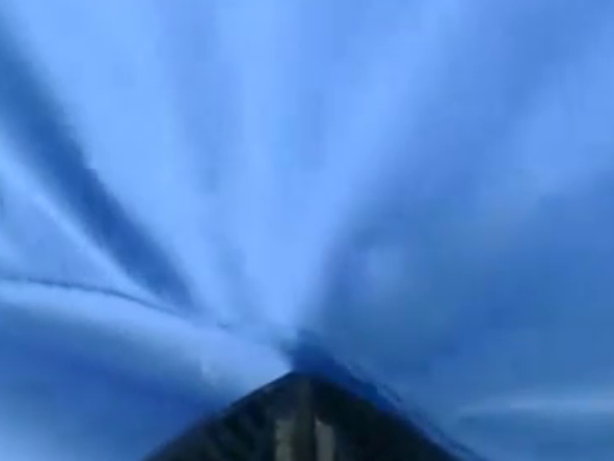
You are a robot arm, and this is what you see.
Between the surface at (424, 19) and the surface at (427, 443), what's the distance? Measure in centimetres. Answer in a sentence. The surface at (427, 443) lies at a distance from the surface at (424, 19) of about 6cm.
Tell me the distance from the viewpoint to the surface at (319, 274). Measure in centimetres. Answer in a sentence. The distance from the camera to the surface at (319, 274) is 11cm.
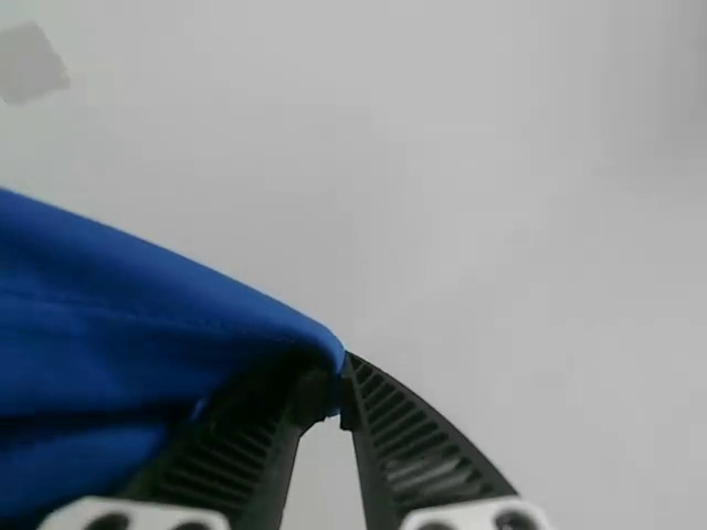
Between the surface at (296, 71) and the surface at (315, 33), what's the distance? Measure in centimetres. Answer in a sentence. The surface at (315, 33) lies at a distance from the surface at (296, 71) of about 5cm.
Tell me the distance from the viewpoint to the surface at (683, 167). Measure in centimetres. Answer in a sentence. The distance from the camera to the surface at (683, 167) is 67cm.
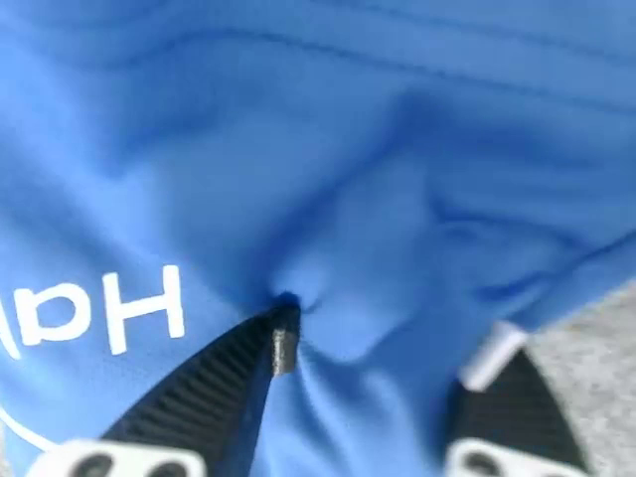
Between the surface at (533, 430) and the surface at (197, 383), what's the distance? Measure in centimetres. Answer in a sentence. The surface at (197, 383) lies at a distance from the surface at (533, 430) of about 7cm.
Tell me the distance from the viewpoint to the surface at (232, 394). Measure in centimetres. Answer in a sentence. The distance from the camera to the surface at (232, 394) is 9cm.
